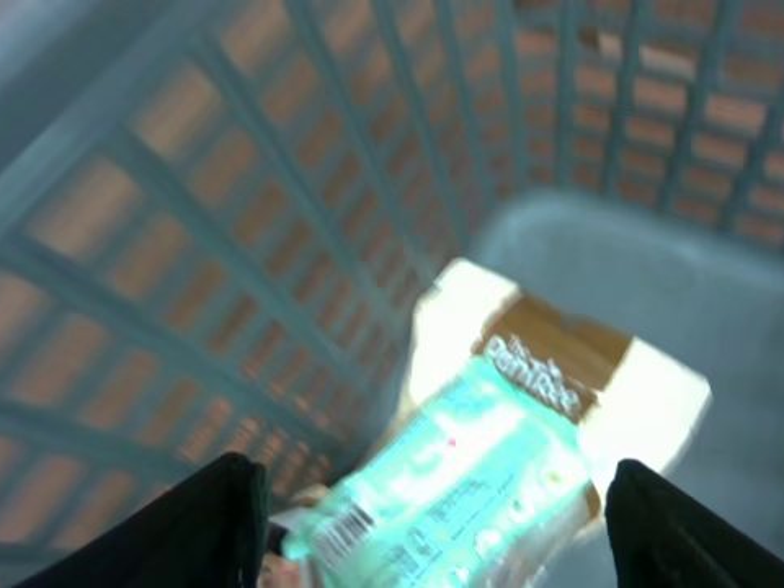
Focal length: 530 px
**After swapping the positions of the white barcode label at pixel (340, 531) and the mint-green packet at pixel (471, 466) in an editor, which side of the mint-green packet at pixel (471, 466) is the white barcode label at pixel (340, 531) on, right or left?**
right

**Moving the cream-and-brown box at pixel (561, 347) which way, left or right, would make it more off-centre in the picture?**
right

**If the mint-green packet at pixel (471, 466) and the white barcode label at pixel (340, 531) exchange spots in this image, where does the white barcode label at pixel (340, 531) sit relative to the mint-green packet at pixel (471, 466), right or left?**
right

